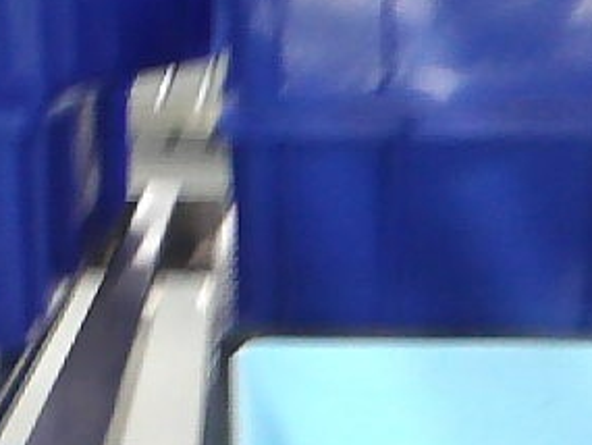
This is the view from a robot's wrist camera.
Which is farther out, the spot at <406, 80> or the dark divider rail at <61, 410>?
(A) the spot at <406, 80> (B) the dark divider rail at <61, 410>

(A) the spot at <406, 80>

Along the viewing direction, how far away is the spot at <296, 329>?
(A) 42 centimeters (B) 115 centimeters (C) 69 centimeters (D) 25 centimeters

(C) 69 centimeters

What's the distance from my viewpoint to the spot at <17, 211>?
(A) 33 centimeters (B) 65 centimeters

(B) 65 centimeters

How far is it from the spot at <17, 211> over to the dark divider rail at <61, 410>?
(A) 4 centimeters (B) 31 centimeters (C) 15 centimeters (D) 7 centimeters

(C) 15 centimeters

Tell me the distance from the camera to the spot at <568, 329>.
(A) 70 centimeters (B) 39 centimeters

(A) 70 centimeters

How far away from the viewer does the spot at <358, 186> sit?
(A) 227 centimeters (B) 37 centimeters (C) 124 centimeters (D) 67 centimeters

(D) 67 centimeters

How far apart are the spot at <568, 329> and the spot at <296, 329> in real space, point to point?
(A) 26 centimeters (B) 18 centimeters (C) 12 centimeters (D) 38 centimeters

(B) 18 centimeters

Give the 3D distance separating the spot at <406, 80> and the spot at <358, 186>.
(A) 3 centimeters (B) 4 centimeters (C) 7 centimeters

(C) 7 centimeters

